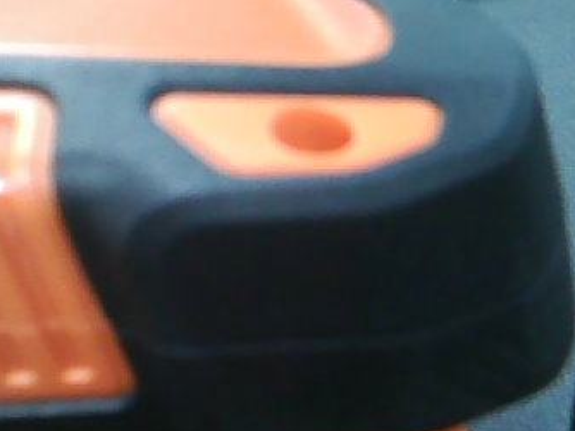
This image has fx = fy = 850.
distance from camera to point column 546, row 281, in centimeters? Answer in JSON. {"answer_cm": 6.3}
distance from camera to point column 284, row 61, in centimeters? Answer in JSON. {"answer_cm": 6.5}
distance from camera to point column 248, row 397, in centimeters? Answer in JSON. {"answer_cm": 5.9}
